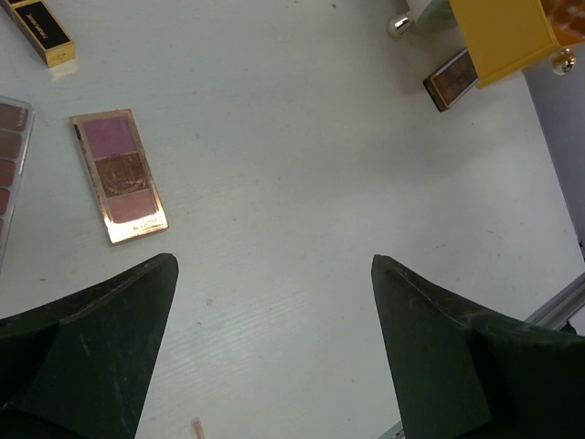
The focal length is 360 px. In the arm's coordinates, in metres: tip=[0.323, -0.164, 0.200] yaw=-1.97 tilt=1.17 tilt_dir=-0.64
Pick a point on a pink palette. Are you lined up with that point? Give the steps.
Pink palette: pixel (119, 176)
Going straight down, the gripper lands at: (178, 284)
Offset right in the picture: about -0.055 m
Offset up in the picture: about 0.084 m
Picture right, in the arm's axes = (cos(yaw), sin(yaw)) = (cos(-1.97), sin(-1.97)) = (-0.389, -0.921)
Picture up, in the arm's axes = (-sin(yaw), cos(yaw)) = (0.921, -0.389)
Move = offset right * picture right + offset up * picture up = -0.055 * (-0.389, -0.921) + 0.084 * (0.921, -0.389) = (0.099, 0.018) m
Goal = tip + move = (0.323, -0.164) + (0.099, 0.018) = (0.422, -0.146) m
Length of the move = sqrt(0.099^2 + 0.018^2) = 0.101 m
Lined up (within 0.02 m)? 0.101 >= 0.02, so no
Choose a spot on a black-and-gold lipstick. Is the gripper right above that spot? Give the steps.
Black-and-gold lipstick: pixel (40, 29)
Going straight down, the gripper lands at: (178, 284)
Offset right in the picture: about -0.120 m
Offset up in the picture: about 0.181 m
Picture right, in the arm's axes = (cos(yaw), sin(yaw)) = (cos(-1.97), sin(-1.97)) = (-0.389, -0.921)
Picture up, in the arm's axes = (-sin(yaw), cos(yaw)) = (0.921, -0.389)
Move = offset right * picture right + offset up * picture up = -0.120 * (-0.389, -0.921) + 0.181 * (0.921, -0.389) = (0.213, 0.040) m
Goal = tip + move = (0.323, -0.164) + (0.213, 0.040) = (0.536, -0.124) m
Length of the move = sqrt(0.213^2 + 0.040^2) = 0.217 m
Lined up (within 0.02 m)? 0.217 >= 0.02, so no
